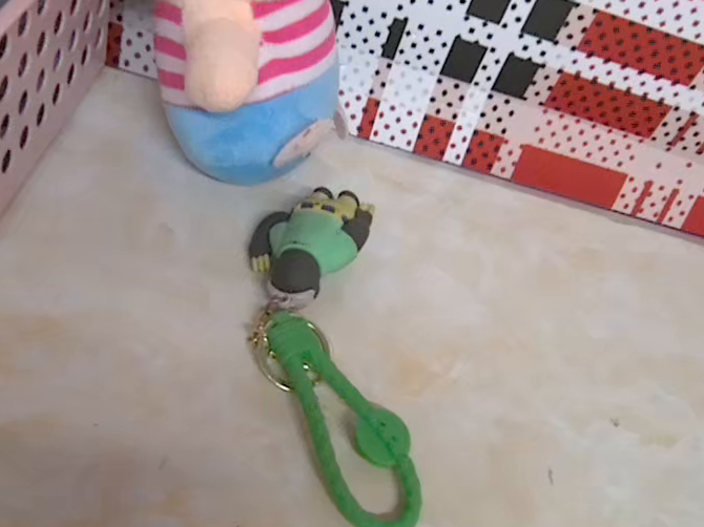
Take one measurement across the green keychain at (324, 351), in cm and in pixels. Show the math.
True size ~ 12.9 cm
Edge pixels: (299, 204), (354, 526)
Size in pixels = sqrt((354 - 299)**2 + (526 - 204)**2) = 327 px
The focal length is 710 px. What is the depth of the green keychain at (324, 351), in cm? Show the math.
Distance from the camera = focal length * true size / size in pixels = 710 * 12.9 / 327 = 28.0 cm
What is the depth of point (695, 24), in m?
0.364
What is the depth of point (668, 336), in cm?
35.5
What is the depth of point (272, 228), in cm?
30.8
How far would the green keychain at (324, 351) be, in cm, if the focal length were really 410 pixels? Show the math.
Distance from the camera = focal length * true size / size in pixels = 410 * 12.9 / 327 = 16.2 cm
